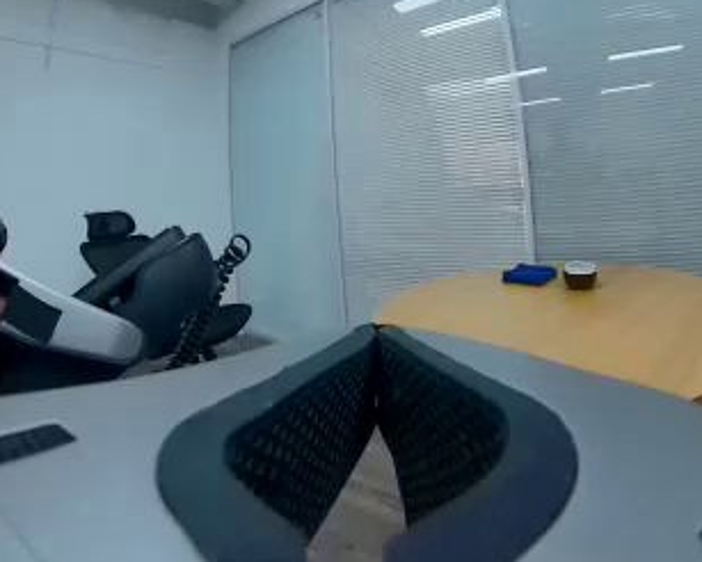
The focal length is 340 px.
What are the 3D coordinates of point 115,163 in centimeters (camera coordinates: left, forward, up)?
(158.1, 198.7, 67.0)

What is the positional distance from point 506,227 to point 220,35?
2592mm

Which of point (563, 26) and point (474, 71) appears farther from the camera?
point (474, 71)

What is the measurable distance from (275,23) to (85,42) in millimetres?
1340

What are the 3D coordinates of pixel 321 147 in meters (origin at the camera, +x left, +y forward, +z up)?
(0.186, 1.911, 0.768)

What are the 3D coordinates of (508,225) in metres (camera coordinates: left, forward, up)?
(-0.690, 1.416, 0.218)

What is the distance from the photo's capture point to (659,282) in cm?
81.1

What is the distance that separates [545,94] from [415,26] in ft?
2.475

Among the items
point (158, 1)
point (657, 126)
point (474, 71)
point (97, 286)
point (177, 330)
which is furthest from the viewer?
point (158, 1)

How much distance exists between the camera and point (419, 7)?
4.322 ft

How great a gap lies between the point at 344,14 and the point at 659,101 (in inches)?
66.54

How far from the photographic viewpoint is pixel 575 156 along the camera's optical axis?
1162 millimetres

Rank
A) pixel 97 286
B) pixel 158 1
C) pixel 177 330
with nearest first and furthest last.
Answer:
pixel 97 286
pixel 177 330
pixel 158 1

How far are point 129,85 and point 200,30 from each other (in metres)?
0.743

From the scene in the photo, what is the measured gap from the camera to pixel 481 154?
54.74 inches

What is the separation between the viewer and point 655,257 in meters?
1.095

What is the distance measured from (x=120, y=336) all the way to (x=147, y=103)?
2.551 m

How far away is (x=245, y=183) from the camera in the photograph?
7.887 ft

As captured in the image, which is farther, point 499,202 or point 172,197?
point 172,197

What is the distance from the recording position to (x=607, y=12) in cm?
87.0

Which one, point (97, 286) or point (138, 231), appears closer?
point (97, 286)

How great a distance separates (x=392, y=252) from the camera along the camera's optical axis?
181.3 cm

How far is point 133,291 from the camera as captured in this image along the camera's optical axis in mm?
220
